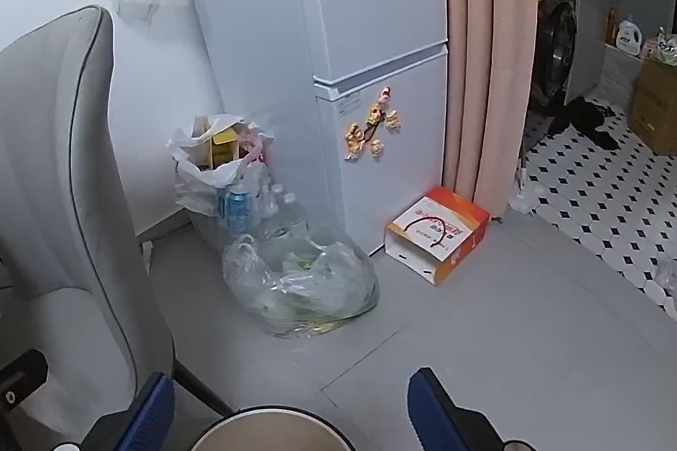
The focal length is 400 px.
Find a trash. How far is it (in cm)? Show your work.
Position in the image: (308, 282)
Opposite edges: (231, 289), (376, 277)
Span in pixels = sqrt((376 - 231)**2 + (289 - 277)**2) = 145 px
Physical span ~ 35.8 cm
Distance from the camera = focal length * physical span / span in pixels = 400 * 35.8 / 145 = 98.8 cm
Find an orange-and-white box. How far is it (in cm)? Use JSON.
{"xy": [441, 227], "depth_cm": 108.4}
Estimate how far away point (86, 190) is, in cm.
34.5
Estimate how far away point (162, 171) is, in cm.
125.5
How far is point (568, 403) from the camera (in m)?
0.78
